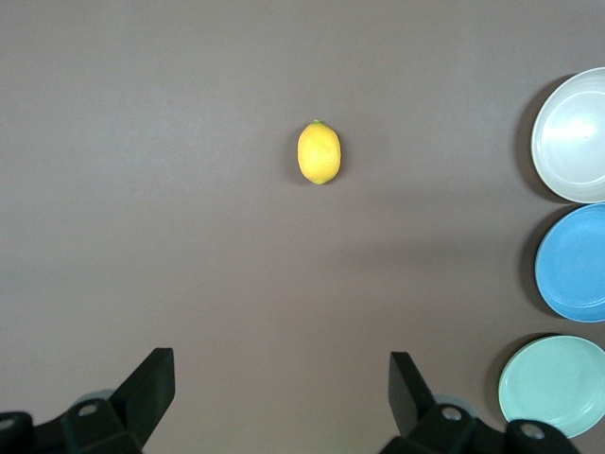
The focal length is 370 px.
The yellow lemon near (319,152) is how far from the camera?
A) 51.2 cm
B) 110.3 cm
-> A
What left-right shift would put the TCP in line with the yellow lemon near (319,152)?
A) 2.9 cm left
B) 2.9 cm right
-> B
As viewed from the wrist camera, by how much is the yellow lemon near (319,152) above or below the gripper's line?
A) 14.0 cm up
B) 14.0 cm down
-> A
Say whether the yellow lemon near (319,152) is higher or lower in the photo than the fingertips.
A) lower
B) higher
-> B
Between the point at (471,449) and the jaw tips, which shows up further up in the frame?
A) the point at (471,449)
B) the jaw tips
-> B
